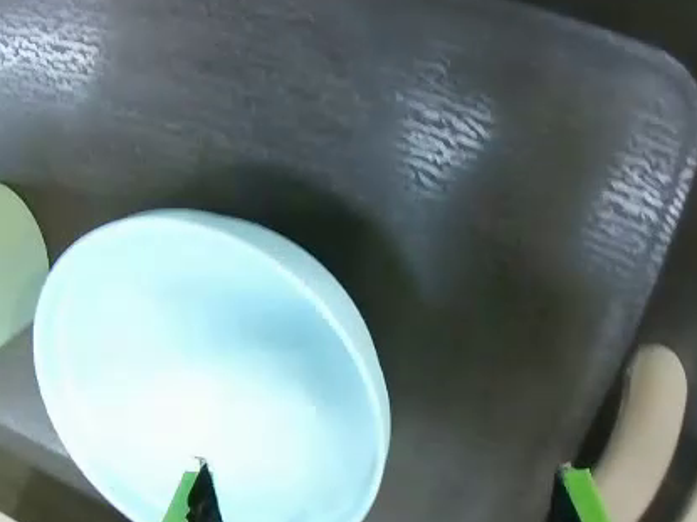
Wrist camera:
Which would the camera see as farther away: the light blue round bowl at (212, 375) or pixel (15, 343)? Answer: pixel (15, 343)
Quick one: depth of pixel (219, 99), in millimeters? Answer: 188 mm
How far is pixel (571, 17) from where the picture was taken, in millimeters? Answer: 153 mm
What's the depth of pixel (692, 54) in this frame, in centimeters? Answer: 14.2 cm
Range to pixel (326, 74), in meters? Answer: 0.177 m
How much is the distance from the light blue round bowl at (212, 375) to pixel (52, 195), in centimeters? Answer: 11.3 cm
